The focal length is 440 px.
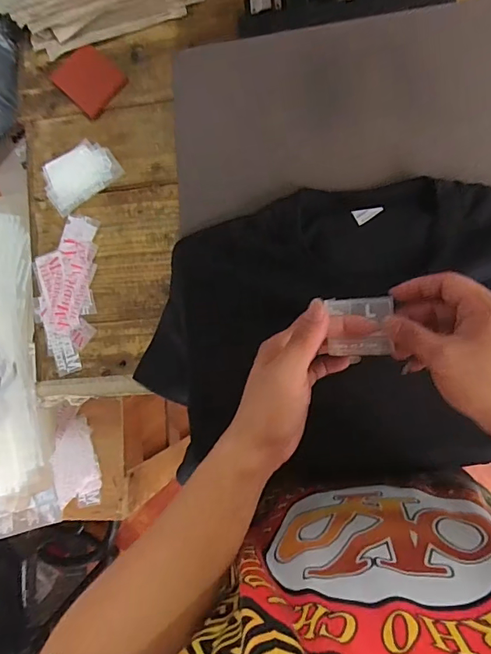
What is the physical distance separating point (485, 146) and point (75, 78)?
1.836 feet

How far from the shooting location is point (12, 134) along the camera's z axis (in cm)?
76.4

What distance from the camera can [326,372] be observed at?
410mm

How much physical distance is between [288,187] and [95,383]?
14.98 inches

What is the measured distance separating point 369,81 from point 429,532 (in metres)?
0.438

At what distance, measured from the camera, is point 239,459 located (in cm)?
31.7

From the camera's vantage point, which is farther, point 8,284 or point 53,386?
point 8,284

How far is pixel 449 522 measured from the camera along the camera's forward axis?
341 mm

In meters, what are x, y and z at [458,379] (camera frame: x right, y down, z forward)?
(0.145, 0.036, 0.303)

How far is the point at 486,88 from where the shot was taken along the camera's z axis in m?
0.454

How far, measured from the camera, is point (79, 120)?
2.125 ft

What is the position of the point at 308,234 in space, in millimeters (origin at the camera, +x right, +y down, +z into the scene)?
(64, -94, 449)

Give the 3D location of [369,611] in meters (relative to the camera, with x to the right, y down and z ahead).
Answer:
(0.071, 0.162, 0.253)

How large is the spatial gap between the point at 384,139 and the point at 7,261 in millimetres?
616

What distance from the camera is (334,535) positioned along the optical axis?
34.4 cm

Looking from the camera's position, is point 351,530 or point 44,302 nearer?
point 351,530

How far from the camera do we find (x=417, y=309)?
1.166 ft

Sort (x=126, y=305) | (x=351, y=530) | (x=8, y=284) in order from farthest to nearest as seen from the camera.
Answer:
(x=8, y=284)
(x=126, y=305)
(x=351, y=530)

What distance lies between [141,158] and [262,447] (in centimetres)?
48.0

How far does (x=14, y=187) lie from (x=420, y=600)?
0.815 metres

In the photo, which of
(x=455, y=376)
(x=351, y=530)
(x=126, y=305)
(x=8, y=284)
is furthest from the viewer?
(x=8, y=284)

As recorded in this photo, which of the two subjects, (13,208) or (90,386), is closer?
(90,386)

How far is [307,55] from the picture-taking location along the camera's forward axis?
1.559 ft
